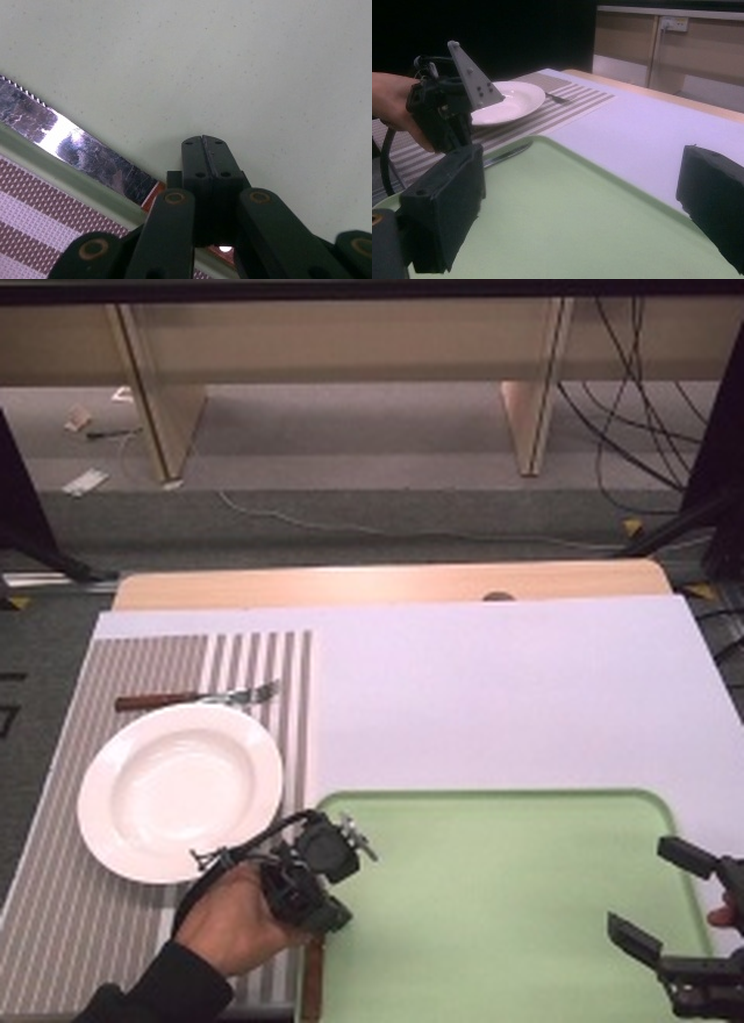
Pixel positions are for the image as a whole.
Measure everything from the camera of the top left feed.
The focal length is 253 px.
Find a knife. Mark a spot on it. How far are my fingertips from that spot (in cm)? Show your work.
Where the fingertips would meet: pixel (204, 153), depth ≈ 11.2 cm
Knife: pixel (52, 123), depth ≈ 10.7 cm
Ahead = object depth - fingertip depth = 10.7 - 11.2 = -0.5 cm
Right of the fingertips ≈ -6.5 cm
Down from the fingertips ≈ -1.3 cm
Straight-line distance = √(ahead² + right² + down²) = √((-0.5)² + (-6.5)² + (-1.3)²) = 6.6 cm
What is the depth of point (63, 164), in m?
0.107
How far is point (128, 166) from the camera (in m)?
0.112
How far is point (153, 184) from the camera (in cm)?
10.4
